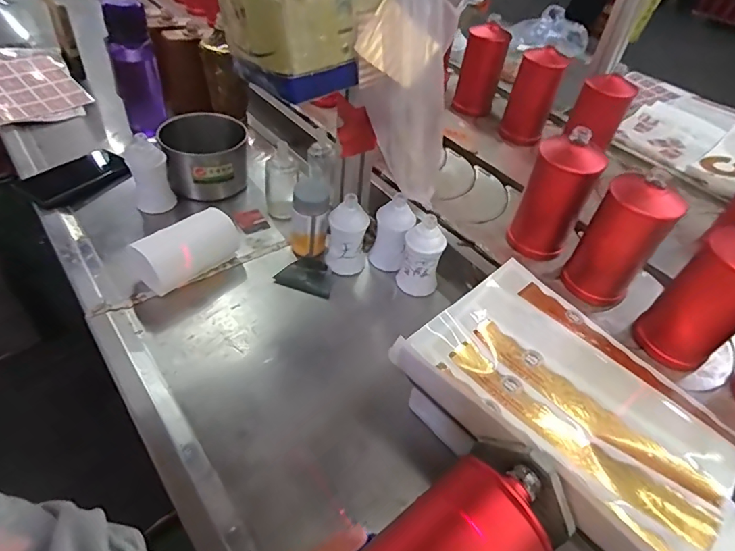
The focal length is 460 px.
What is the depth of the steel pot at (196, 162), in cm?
78.5
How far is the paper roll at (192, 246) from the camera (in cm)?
64.1
